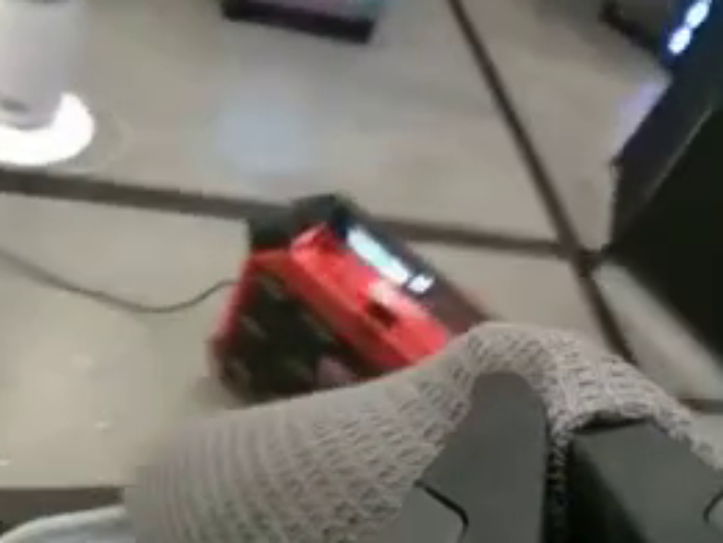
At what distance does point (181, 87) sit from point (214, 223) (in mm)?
495

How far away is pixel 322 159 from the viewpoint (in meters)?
2.29

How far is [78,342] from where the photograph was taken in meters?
1.66

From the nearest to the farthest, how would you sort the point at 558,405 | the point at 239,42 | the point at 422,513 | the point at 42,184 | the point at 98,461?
the point at 422,513, the point at 558,405, the point at 98,461, the point at 42,184, the point at 239,42

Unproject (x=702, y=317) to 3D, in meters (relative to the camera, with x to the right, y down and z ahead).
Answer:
(0.837, 0.113, 2.129)

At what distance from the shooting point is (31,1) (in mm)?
1730

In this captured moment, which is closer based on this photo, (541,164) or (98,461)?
(98,461)

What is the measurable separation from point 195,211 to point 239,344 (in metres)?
0.52

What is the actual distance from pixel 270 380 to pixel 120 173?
2.287ft

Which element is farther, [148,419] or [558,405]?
[148,419]

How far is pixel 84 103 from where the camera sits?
6.990 feet

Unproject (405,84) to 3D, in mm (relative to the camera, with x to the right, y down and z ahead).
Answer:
(139, -563, 2700)

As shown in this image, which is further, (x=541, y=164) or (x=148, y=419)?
(x=541, y=164)

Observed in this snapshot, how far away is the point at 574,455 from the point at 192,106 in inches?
89.22

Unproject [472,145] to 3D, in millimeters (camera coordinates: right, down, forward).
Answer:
(325, -364, 2578)

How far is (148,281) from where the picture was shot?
1.81 meters

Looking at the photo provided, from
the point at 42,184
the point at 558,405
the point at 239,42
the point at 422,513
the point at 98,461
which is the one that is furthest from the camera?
the point at 239,42

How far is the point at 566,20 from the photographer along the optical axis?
3483 mm

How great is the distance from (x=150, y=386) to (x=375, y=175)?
90.7cm

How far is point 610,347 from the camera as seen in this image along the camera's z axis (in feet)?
6.93

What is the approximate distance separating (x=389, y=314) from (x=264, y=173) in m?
0.88

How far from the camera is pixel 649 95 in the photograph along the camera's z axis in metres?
3.24

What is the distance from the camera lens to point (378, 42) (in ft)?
9.30
